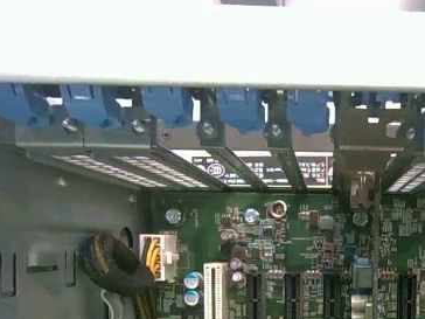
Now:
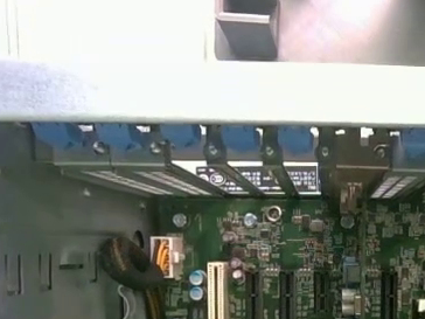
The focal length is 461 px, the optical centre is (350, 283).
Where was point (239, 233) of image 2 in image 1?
[240, 230]
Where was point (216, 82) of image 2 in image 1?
[210, 32]
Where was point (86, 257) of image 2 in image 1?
[62, 257]
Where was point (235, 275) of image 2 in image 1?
[235, 277]
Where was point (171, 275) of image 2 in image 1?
[162, 277]
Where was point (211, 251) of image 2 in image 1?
[209, 251]
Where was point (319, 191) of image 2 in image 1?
[329, 184]
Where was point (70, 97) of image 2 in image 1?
[19, 50]
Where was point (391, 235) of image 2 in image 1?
[409, 234]
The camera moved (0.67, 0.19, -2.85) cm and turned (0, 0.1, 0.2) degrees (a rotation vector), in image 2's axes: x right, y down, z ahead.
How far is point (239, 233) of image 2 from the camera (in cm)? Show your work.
Same point in image 1: (240, 230)
Lens distortion: small
Corrected for the turn = (240, 230) rotated by (0, -0.1, -0.2) degrees = (239, 230)
Disparity in y = 230 - 233 = -3 px, too small to triangulate
Depth ≈ 27.6 cm
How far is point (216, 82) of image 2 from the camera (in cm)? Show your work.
Same point in image 1: (210, 32)
Lens distortion: small
Corrected for the turn = (210, 32) rotated by (0, -0.1, -0.2) degrees = (208, 32)
Disparity in y = 32 - 82 = -50 px
Pixels from centre = 32 - 283 = -251 px
Depth = (focal length · move down - pixels from centre · move ahead) / disparity = (461 · 0.19 - (-251) · (-2.85)) / (-50) = (87.59 - 715.35) / (-50) = -627.76 / (-50) = 12.6 cm
